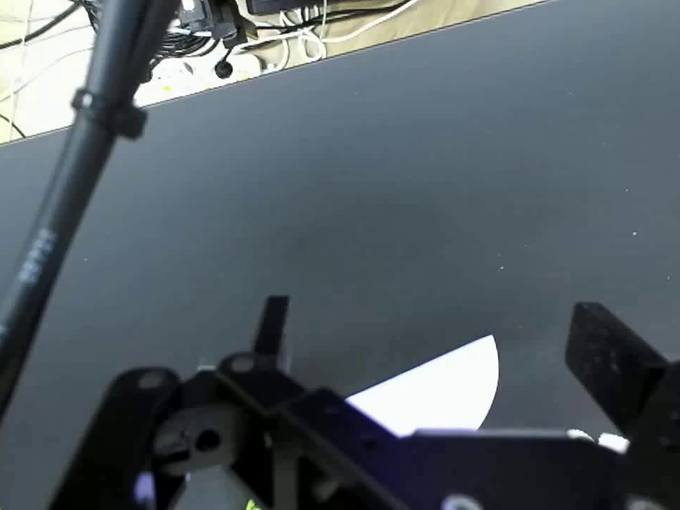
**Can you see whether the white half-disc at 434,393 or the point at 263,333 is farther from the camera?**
Comparing the point at 263,333 and the white half-disc at 434,393, the more distant object is the white half-disc at 434,393.

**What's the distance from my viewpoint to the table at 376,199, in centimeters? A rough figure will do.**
Looking through the camera, the table at 376,199 is about 46 cm away.

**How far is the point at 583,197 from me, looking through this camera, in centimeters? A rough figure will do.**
Looking through the camera, the point at 583,197 is about 47 cm away.

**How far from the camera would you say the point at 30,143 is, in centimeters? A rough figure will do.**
The z-distance from the camera to the point at 30,143 is 44 cm.

